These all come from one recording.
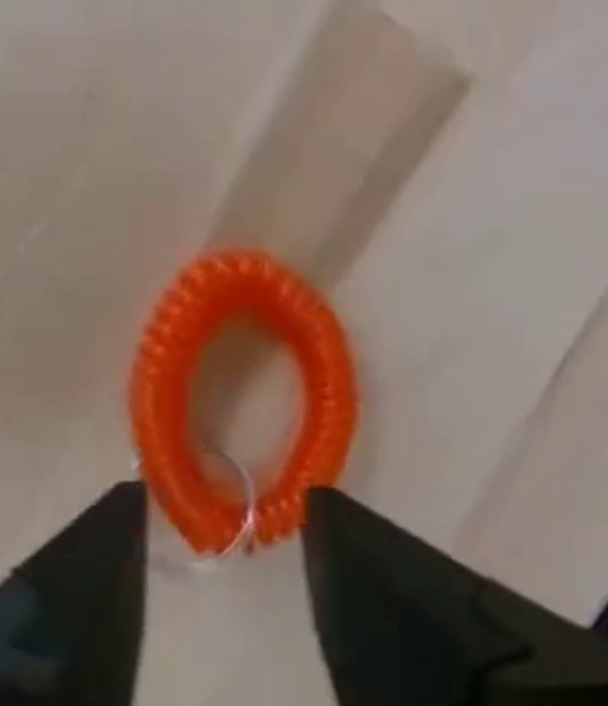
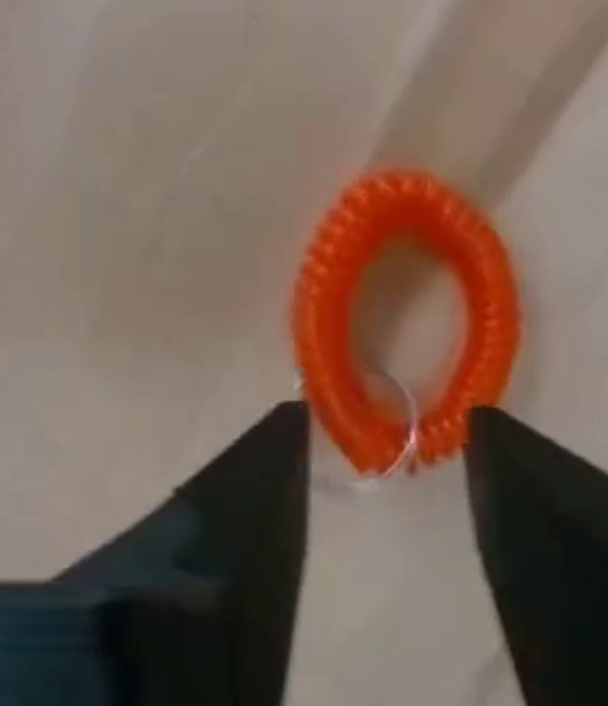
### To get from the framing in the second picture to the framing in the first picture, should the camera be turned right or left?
Right.

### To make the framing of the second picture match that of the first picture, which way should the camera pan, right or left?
Right.

